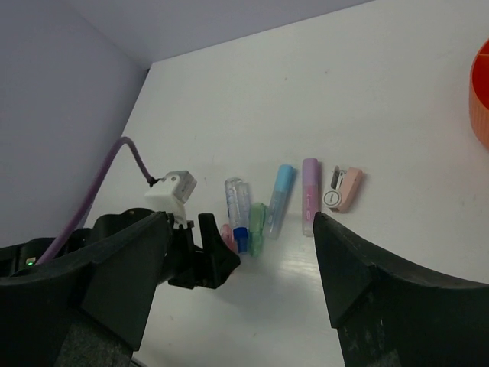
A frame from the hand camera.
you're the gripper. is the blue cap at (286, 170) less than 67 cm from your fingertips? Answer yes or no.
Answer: yes
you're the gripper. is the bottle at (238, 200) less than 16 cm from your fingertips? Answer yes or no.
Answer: no
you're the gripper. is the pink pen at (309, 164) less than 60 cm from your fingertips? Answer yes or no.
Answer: yes
